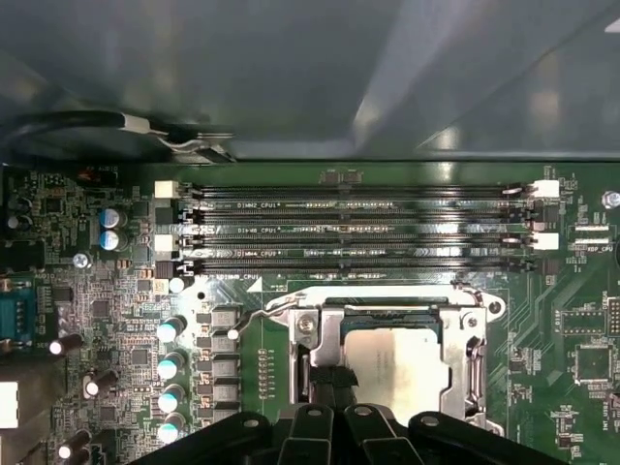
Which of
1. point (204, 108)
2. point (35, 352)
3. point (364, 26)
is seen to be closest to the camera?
point (364, 26)

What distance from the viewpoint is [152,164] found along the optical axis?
164 millimetres

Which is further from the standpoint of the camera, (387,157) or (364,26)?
(387,157)

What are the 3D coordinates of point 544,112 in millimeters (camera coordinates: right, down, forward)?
(66, -35, 106)

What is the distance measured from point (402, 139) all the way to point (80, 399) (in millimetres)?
171

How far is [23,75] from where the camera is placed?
87 millimetres

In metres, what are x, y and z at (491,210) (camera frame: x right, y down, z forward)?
(0.079, -0.012, 0.164)

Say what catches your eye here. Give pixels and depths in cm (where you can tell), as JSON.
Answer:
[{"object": "cpu", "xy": [397, 360], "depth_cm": 15.9}, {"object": "socket", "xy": [325, 335], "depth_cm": 16.0}, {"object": "green motherboard", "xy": [572, 320], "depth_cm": 16.9}, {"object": "black cable", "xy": [98, 121]}]

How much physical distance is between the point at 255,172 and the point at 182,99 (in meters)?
0.06

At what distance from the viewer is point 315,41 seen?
0.243 ft

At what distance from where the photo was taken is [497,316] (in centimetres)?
16.7

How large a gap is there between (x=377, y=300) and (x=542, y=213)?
0.245 feet

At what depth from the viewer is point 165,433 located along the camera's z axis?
6.17 inches

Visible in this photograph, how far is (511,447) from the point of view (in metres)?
0.09

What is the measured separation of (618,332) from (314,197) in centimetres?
14.9

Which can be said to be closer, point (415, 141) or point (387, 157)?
point (415, 141)

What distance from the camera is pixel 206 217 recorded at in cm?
16.2

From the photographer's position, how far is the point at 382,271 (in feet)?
0.54
